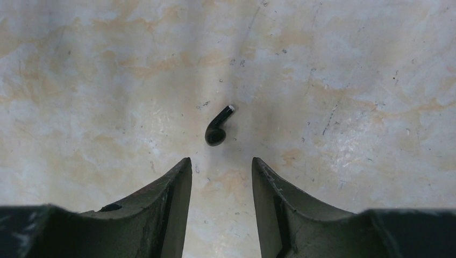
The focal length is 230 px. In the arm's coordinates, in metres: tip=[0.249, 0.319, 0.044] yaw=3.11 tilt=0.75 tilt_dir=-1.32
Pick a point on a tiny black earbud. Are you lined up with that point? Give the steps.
Tiny black earbud: at (215, 134)
Spot straight below the gripper: (231, 152)
Error right in the picture: about -0.011 m
Error up in the picture: about 0.014 m
Picture right, in the arm's axes = (cos(yaw), sin(yaw)) = (cos(3.11), sin(3.11)) = (-1.000, 0.032)
Picture up, in the arm's axes = (-sin(yaw), cos(yaw)) = (-0.032, -1.000)
Move = error right * picture right + error up * picture up = -0.011 * (-1.000, 0.032) + 0.014 * (-0.032, -1.000) = (0.011, -0.014) m
Target = tip + move = (0.249, 0.319) + (0.011, -0.014) = (0.260, 0.305) m
Distance to move = sqrt(0.011^2 + (-0.014)^2) = 0.018 m
Lined up (within 0.02 m)? 0.018 < 0.02, so yes
